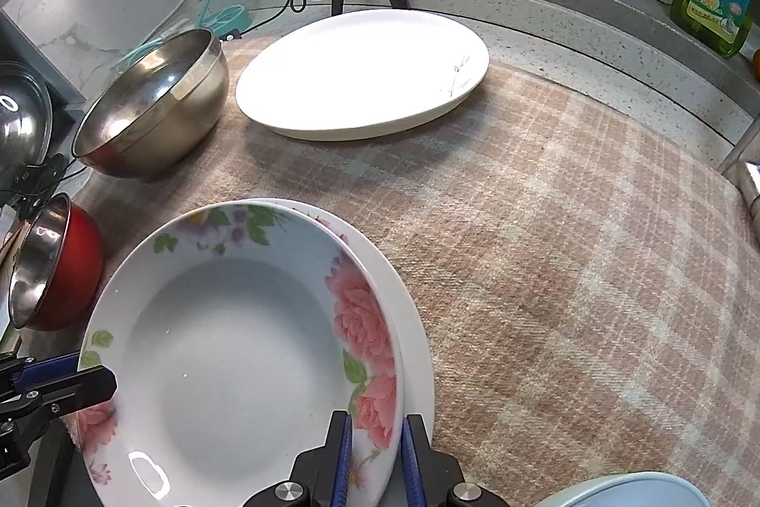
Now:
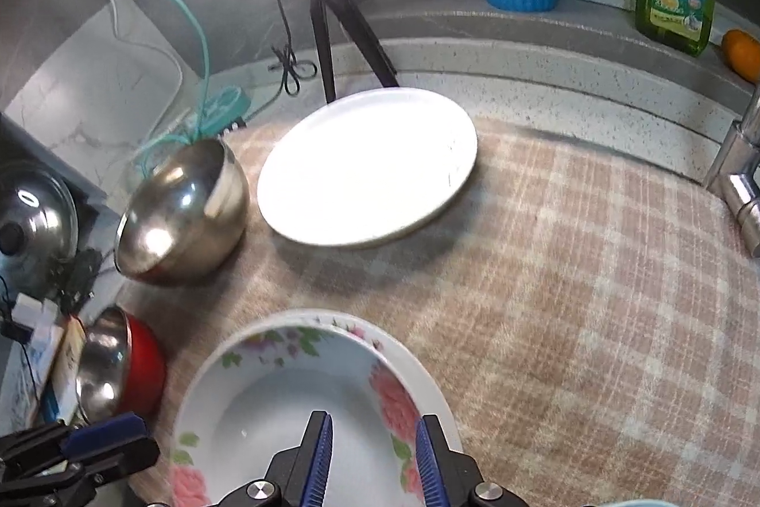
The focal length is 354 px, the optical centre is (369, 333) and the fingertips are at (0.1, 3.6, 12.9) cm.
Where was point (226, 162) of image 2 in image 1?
[209, 50]
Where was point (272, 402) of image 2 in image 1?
[205, 300]
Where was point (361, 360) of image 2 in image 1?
[320, 252]
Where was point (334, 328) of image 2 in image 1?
[294, 211]
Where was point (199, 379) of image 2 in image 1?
[123, 267]
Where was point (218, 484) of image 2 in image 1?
[130, 393]
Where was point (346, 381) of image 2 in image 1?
[297, 277]
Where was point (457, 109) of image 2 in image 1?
[471, 34]
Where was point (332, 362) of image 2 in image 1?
[283, 253]
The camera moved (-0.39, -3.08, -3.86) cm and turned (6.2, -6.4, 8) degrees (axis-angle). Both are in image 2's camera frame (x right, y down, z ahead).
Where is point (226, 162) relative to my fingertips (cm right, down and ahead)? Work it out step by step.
In image 1: (209, 50)
Lens distortion: too large to triangulate
Depth by eye ≈ 23.4 cm
Right of the camera ≈ -11.1 cm
Down from the camera ≈ -13.2 cm
Offset = (right, down, depth) − fingertips = (-11.1, -13.2, 23.4) − (0.1, 3.6, 12.9) = (-11.2, -16.8, 10.5) cm
Is that point where the fingertips would close? no
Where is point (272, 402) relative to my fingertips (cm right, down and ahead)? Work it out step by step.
In image 1: (205, 300)
Lens distortion: too large to triangulate
Depth by eye ≈ 22.5 cm
Right of the camera ≈ -6.4 cm
Down from the camera ≈ 4.6 cm
Offset = (right, down, depth) − fingertips = (-6.4, 4.6, 22.5) − (0.1, 3.6, 12.9) = (-6.5, 1.0, 9.6) cm
Is that point where the fingertips would close? no
